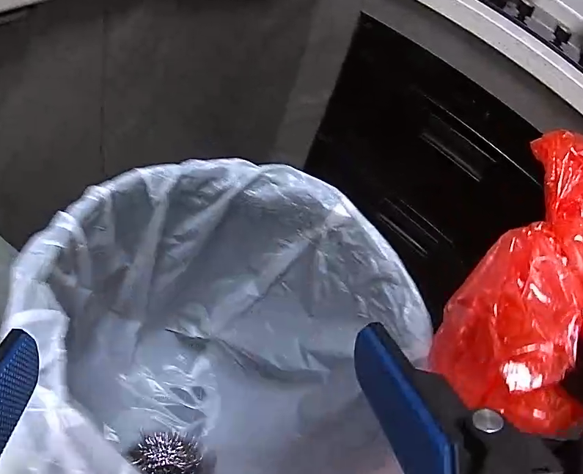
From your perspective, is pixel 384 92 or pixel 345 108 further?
pixel 345 108

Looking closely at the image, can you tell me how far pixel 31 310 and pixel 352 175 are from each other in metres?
0.919

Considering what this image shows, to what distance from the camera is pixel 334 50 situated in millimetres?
898

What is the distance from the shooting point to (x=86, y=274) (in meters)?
0.274

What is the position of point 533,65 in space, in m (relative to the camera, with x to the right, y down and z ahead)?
(0.430, -0.274, 0.655)

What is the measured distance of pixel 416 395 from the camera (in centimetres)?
8.9

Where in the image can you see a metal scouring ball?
(165,453)

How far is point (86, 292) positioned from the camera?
0.925ft

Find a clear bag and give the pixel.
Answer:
(60, 227)

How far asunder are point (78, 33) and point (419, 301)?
1.551ft

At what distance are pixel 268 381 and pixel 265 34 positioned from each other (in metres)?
0.622

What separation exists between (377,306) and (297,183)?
0.104 meters

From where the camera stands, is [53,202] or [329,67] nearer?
[53,202]

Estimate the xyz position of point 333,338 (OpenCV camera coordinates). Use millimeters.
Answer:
(36, 84, 368)

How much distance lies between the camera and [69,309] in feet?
0.850

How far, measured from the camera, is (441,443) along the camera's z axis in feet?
0.249

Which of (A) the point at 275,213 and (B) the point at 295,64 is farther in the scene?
(B) the point at 295,64

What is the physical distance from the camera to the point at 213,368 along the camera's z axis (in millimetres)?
485

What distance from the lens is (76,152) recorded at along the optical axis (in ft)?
1.956
